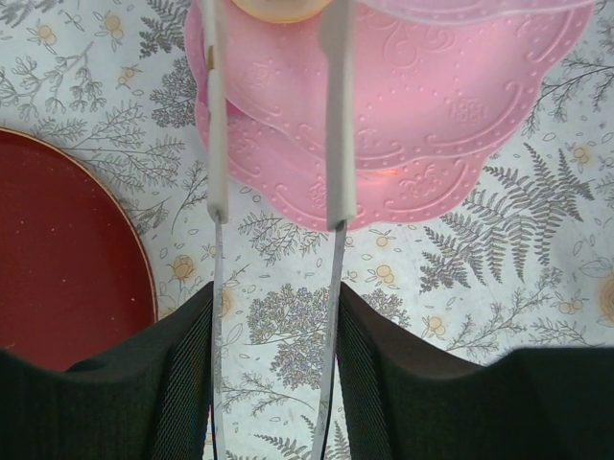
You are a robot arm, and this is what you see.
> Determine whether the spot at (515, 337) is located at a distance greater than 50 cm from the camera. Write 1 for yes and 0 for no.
0
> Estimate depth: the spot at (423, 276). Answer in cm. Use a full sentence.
The distance from the camera to the spot at (423, 276) is 34.0 cm.
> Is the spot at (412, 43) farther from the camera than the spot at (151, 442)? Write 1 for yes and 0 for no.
1
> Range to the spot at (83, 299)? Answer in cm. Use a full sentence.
From the viewpoint of this photo, the spot at (83, 299) is 33.4 cm away.
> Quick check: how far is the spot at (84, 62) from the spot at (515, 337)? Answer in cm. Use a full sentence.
The segment joining the spot at (84, 62) and the spot at (515, 337) has a length of 42.1 cm.
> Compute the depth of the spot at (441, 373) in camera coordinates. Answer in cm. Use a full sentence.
Seen from the camera, the spot at (441, 373) lies at a depth of 6.8 cm.
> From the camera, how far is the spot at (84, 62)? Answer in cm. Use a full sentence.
In camera coordinates, the spot at (84, 62) has a depth of 33.1 cm.
